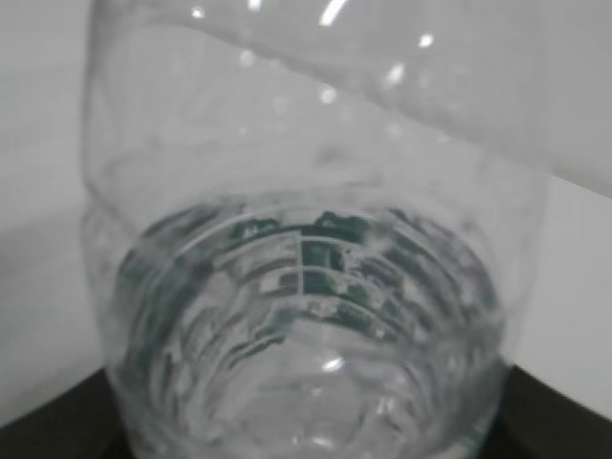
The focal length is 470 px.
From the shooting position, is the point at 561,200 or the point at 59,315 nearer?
the point at 59,315

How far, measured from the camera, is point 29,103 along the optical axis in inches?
16.74

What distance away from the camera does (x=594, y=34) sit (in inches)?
14.70

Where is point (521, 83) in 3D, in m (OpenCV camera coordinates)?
(0.187, -0.114, 0.416)

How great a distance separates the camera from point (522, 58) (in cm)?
40.8

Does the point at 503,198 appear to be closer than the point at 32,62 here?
Yes

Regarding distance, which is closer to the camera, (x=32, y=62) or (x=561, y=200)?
(x=561, y=200)

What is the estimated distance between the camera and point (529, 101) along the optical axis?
1.376ft

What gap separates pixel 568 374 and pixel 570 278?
0.085 m

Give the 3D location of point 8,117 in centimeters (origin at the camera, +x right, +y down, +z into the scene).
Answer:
(-25.5, -8.1, 40.2)

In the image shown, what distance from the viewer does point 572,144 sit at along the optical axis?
16.49 inches

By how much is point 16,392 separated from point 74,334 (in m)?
0.036

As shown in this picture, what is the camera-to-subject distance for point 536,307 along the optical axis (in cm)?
29.3

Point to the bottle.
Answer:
(306, 259)

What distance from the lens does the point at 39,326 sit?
0.237m

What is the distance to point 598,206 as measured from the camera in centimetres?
39.4

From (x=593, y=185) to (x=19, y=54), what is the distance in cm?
60.0

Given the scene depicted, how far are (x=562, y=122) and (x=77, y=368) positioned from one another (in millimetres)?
414
